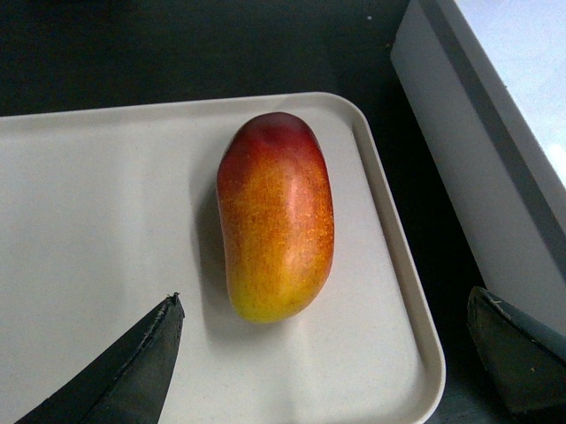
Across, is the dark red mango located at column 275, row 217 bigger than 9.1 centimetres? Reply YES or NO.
NO
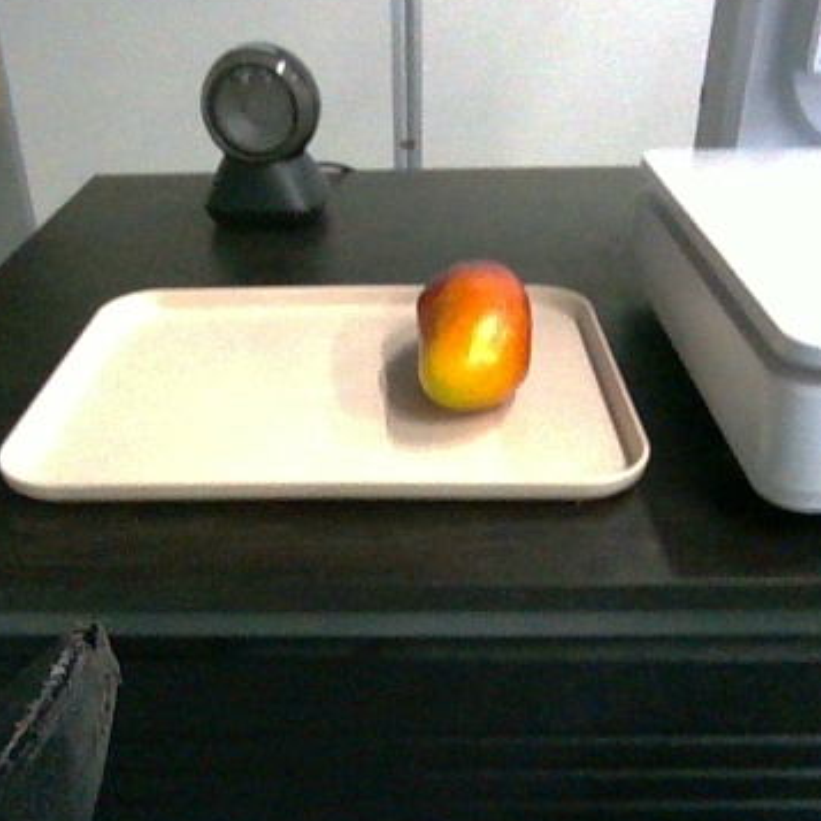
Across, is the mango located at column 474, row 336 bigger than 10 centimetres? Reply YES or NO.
NO
